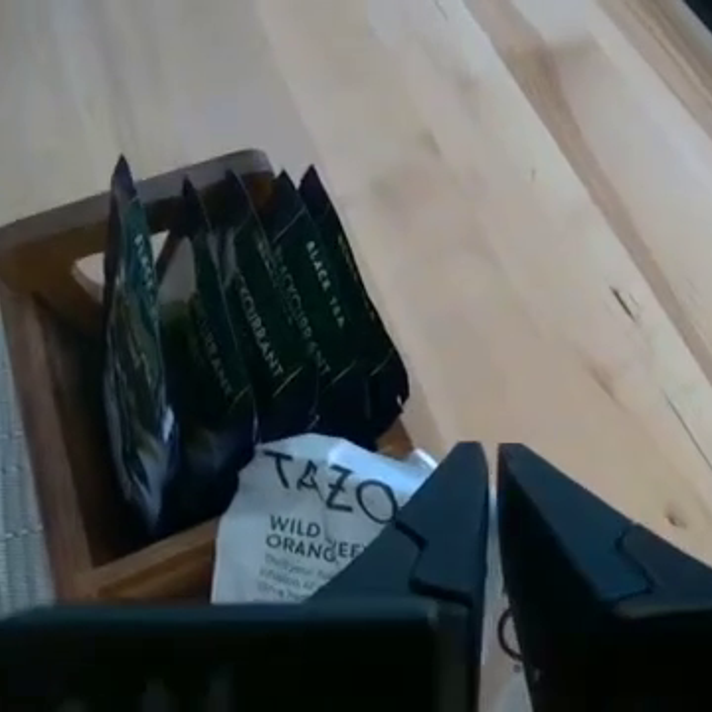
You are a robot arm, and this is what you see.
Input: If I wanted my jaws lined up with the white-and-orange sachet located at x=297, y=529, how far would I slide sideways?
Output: left by 3.6cm
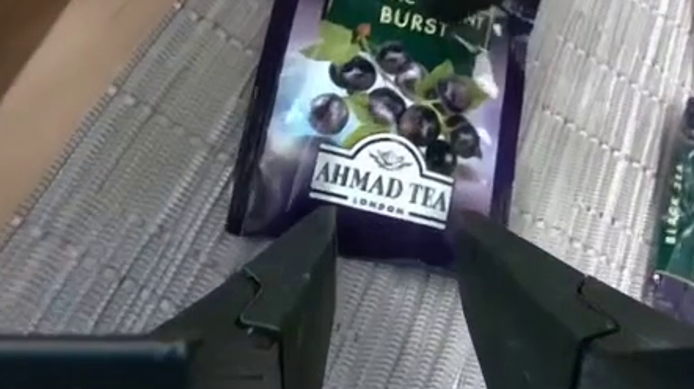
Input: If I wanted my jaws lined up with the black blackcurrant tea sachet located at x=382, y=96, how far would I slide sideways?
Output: left by 0.5cm
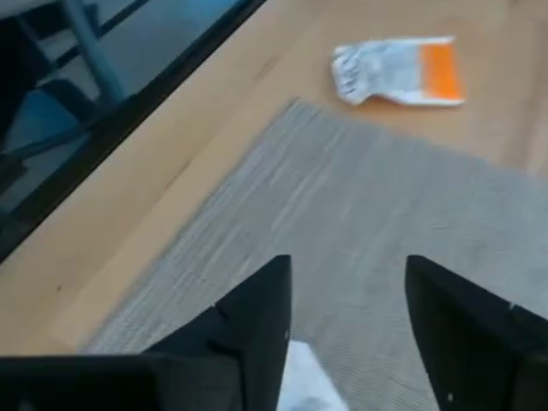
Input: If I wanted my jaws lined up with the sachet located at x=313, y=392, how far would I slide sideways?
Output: left by 1.3cm
